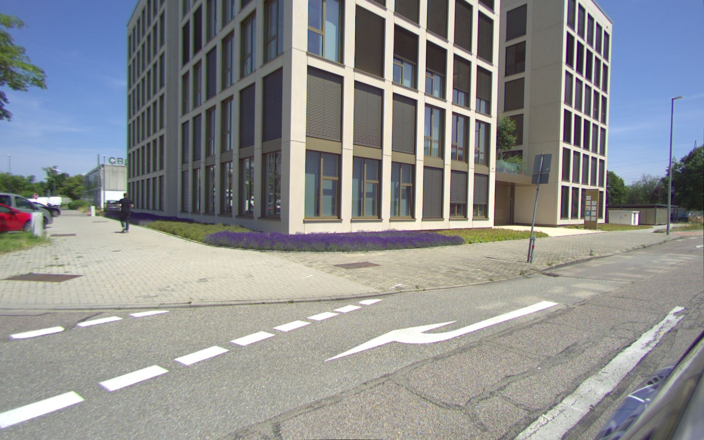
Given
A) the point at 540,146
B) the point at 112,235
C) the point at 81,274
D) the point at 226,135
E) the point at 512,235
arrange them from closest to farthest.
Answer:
the point at 81,274
the point at 112,235
the point at 512,235
the point at 226,135
the point at 540,146

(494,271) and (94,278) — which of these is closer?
(94,278)

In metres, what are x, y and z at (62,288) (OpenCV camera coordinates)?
(-5.29, 1.31, 6.77)

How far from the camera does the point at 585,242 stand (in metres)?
18.9

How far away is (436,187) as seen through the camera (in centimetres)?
2208

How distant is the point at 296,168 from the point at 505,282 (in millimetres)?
9643

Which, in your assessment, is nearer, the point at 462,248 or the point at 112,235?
the point at 462,248

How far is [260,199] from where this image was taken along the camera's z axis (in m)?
17.6

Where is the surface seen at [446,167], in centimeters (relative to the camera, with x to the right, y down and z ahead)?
(605, -288, 2231)

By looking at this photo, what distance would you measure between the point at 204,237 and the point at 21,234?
8.45m

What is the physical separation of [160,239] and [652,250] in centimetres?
2118

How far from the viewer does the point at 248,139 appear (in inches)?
745

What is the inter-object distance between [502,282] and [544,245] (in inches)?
386

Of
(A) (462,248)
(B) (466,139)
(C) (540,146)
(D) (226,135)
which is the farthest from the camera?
(C) (540,146)

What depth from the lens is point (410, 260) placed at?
11356mm

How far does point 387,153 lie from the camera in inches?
749

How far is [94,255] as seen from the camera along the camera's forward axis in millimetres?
10424

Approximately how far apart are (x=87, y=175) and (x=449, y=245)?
285 ft

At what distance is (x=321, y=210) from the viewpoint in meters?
16.7

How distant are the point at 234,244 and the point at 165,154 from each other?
23012 mm

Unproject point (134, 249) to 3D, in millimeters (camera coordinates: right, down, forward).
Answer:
(-6810, 1037, 11614)

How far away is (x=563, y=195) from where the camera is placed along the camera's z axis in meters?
34.1

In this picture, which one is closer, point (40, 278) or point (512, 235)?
point (40, 278)
